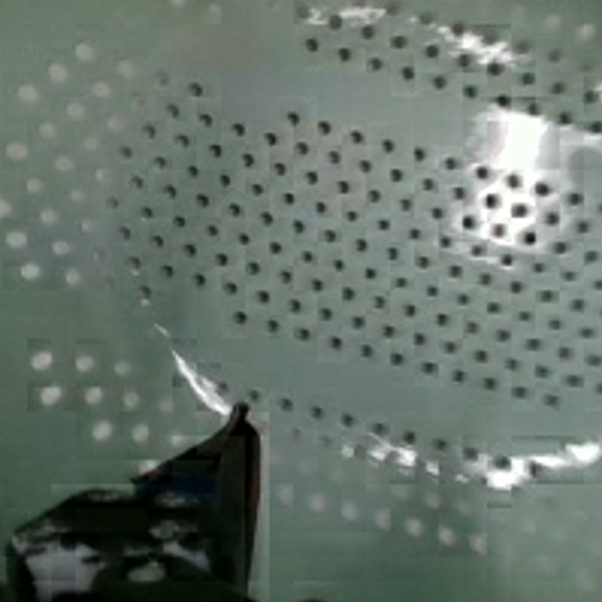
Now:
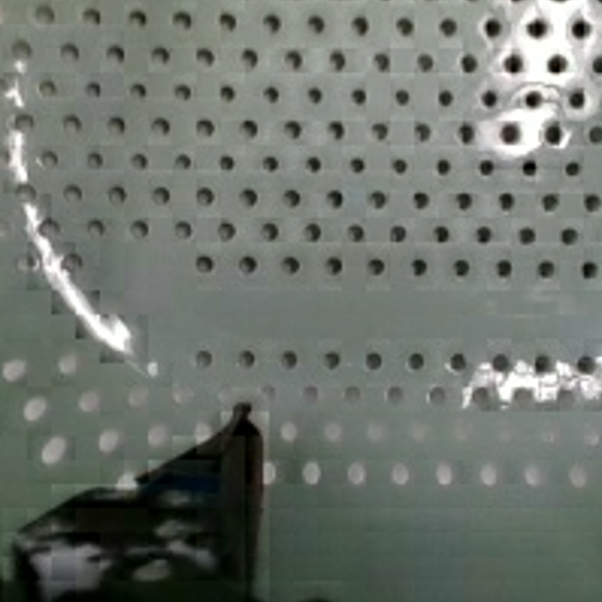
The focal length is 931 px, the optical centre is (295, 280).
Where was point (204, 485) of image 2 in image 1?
on the gripper
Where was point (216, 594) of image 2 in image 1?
on the gripper
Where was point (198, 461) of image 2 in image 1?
on the gripper
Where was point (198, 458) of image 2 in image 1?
on the gripper
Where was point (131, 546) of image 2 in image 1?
on the gripper
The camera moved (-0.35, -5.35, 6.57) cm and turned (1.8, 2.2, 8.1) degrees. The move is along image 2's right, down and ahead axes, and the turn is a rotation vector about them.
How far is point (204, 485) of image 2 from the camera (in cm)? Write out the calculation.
Match in image 1: it moves with the camera, so can't triangulate
Depth ≈ 13.0 cm
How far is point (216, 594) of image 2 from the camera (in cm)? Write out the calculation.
Match in image 1: it moves with the camera, so can't triangulate
Depth ≈ 9.9 cm
